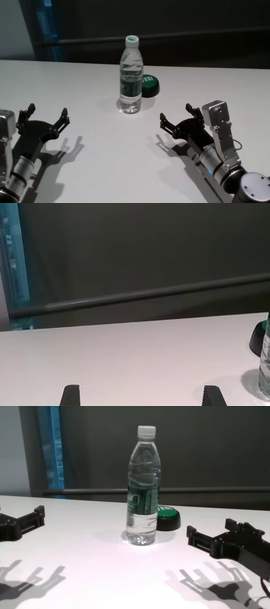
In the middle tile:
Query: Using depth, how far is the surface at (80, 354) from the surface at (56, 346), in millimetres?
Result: 46 mm
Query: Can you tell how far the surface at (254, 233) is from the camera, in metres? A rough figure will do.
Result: 1.07 m
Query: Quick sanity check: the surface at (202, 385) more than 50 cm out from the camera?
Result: No
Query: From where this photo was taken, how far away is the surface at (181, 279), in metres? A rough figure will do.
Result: 1.06 m
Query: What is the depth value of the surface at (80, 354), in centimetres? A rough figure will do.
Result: 44 cm
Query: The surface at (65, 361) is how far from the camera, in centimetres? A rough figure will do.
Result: 43 cm
